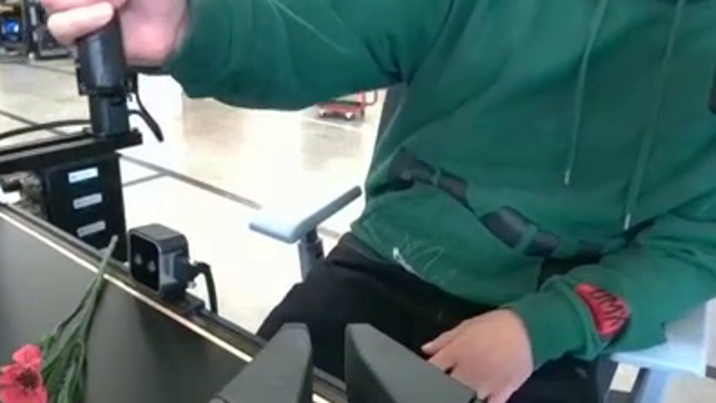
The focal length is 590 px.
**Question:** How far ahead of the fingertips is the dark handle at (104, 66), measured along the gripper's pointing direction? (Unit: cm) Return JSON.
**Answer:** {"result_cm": 25.5}

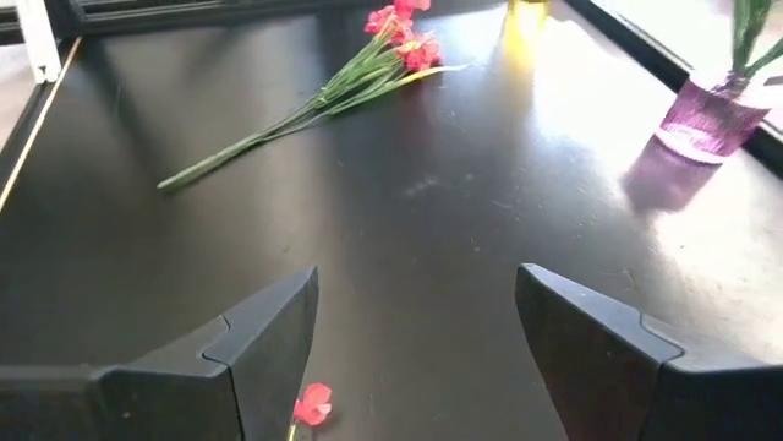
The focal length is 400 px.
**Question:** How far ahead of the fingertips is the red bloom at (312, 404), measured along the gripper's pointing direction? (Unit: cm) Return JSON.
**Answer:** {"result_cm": 9.1}

